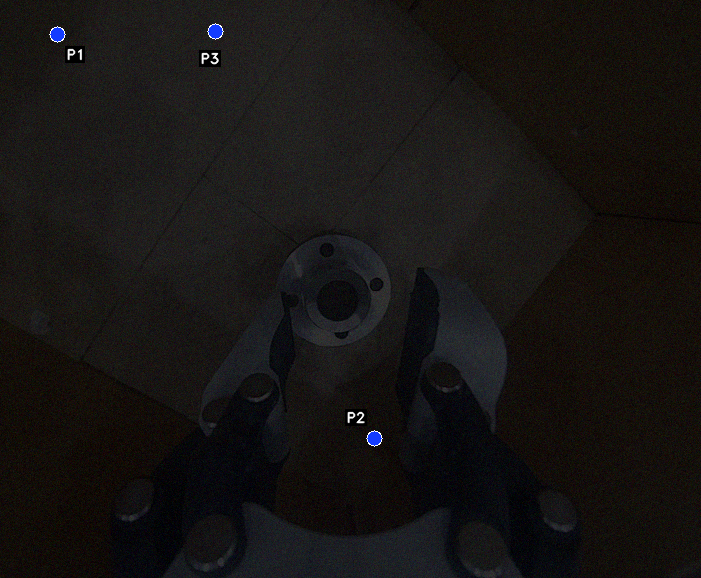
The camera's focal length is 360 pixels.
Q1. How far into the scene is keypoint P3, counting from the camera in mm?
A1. It's about 144 mm away.

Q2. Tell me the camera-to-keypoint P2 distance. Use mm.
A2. 209 mm or so.

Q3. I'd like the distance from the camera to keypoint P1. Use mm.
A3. Estimated at 136 mm.

